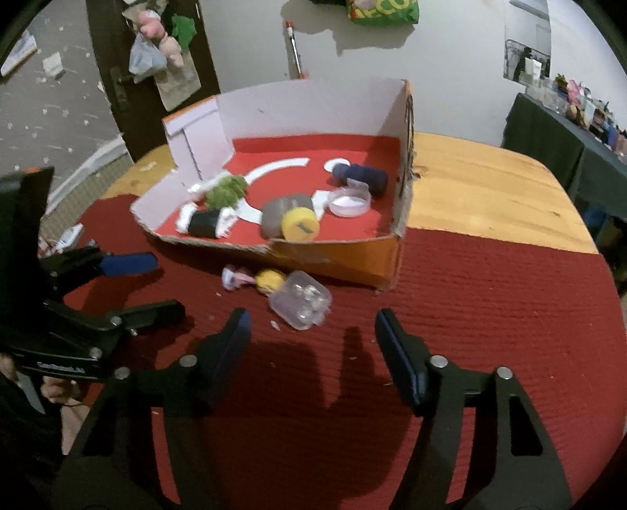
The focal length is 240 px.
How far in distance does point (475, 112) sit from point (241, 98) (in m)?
1.256

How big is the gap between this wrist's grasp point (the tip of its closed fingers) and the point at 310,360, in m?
0.035

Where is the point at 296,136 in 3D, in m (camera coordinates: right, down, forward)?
(-0.021, -0.159, 0.314)

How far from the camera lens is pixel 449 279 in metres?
0.163

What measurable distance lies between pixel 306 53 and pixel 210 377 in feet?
4.853

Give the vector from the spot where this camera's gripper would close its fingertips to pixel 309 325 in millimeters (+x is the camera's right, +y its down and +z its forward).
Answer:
(-2, 12, 21)

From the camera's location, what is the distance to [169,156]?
474 mm

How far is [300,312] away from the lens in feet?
0.504

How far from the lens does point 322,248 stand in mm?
136

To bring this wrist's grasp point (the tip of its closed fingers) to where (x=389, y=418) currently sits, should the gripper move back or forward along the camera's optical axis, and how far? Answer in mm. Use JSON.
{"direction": "back", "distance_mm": 21}

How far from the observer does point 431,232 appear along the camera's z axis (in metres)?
0.198

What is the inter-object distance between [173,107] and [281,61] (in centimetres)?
68.4

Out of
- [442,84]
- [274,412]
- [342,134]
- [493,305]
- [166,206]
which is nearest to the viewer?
[274,412]

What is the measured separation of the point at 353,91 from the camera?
9.66 inches

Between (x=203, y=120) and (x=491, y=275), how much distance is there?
391 millimetres

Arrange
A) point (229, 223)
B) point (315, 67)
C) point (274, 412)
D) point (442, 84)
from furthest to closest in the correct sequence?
point (315, 67)
point (442, 84)
point (229, 223)
point (274, 412)

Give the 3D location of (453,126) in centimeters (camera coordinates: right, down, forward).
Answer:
(77.7, -67.6, 103.2)

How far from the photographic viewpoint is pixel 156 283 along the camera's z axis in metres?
0.204

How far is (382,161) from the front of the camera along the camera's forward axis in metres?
0.278

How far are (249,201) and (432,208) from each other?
20.1 centimetres

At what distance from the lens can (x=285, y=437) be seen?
10.9cm

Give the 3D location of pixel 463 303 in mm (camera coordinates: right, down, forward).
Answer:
(111, 39, 147)

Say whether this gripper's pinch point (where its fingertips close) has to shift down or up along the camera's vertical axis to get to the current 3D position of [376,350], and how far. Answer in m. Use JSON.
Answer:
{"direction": "down", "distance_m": 0.027}

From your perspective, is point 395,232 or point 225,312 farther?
point 225,312

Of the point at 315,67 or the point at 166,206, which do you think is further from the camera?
the point at 315,67

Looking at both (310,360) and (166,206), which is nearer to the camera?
(310,360)

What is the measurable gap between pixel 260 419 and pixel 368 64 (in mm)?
1406
